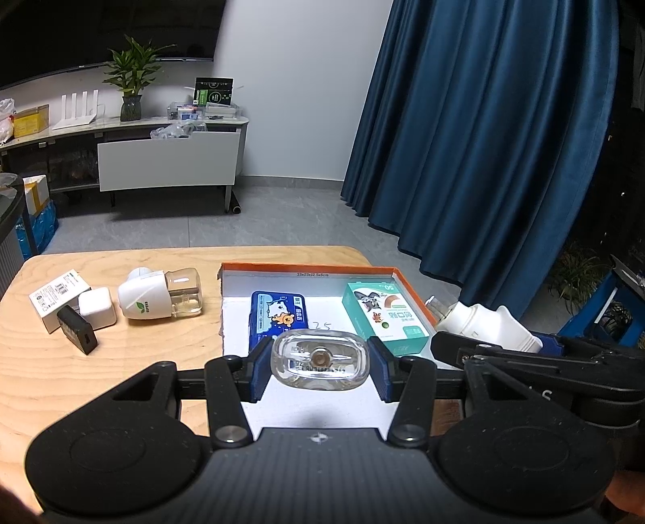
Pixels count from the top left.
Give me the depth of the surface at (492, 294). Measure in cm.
Estimated at 107.5 cm.
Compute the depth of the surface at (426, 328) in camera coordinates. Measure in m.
That's 0.327 m.
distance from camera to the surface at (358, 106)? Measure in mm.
Approximately 1598 mm.
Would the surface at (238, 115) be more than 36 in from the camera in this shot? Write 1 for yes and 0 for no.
1
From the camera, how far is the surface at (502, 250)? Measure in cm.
It's roughly 99.3 cm from the lens.
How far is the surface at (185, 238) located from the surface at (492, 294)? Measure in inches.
Roughly 50.2 in.
